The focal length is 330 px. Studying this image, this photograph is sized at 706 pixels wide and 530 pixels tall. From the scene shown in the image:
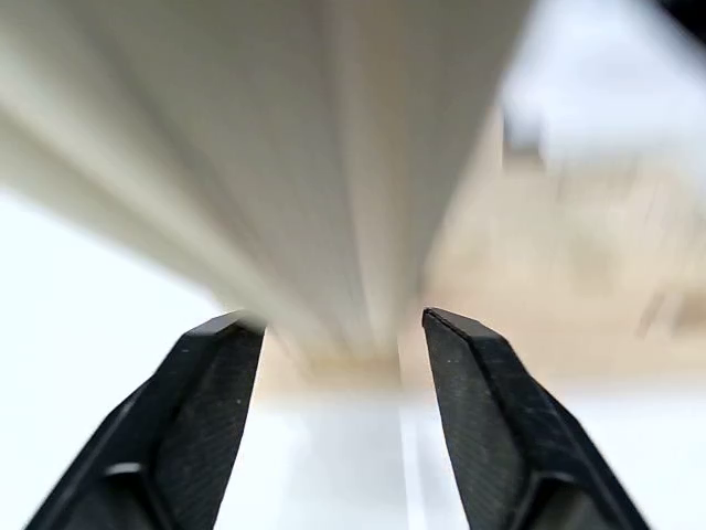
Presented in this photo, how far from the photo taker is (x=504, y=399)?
59 millimetres

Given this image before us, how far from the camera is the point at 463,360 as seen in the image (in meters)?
0.071

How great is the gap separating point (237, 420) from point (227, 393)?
12 millimetres

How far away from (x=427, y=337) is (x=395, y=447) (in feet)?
0.156

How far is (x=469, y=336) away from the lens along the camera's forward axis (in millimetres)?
72

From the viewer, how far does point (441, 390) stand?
0.279 feet

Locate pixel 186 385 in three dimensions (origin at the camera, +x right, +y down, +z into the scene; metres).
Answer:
(-0.031, 0.018, 0.062)

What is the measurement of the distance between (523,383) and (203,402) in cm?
6.1

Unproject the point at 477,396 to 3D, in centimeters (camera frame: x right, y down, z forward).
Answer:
(2.4, 2.1, 6.5)

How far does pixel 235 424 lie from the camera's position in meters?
0.083

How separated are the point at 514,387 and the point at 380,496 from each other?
76 mm

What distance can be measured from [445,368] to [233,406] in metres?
0.053

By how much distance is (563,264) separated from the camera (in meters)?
0.141

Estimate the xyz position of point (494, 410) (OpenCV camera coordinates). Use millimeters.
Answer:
(25, 21, 59)

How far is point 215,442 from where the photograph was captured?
2.82 inches

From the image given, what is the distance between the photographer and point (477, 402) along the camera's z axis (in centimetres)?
6.5

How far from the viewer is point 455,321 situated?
0.268 feet
